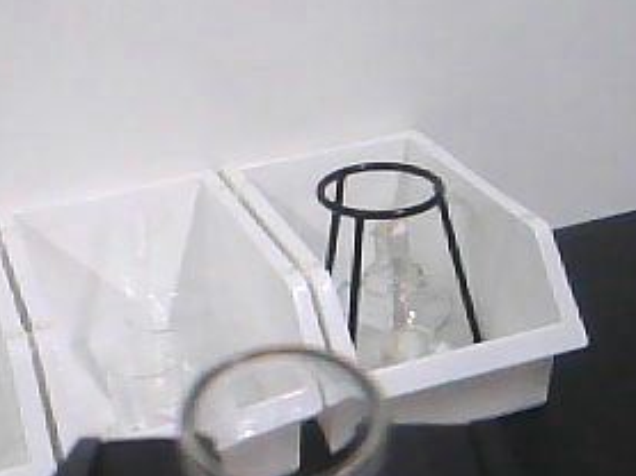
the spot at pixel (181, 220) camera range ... 803 millimeters
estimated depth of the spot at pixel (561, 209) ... 948 millimeters
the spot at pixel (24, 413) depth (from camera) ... 586 millimeters
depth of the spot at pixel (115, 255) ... 795 millimeters
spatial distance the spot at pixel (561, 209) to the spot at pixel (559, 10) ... 171 millimeters
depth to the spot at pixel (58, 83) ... 742 millimeters
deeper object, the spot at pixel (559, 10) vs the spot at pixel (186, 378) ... the spot at pixel (559, 10)
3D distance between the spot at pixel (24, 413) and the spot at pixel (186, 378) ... 171 millimeters
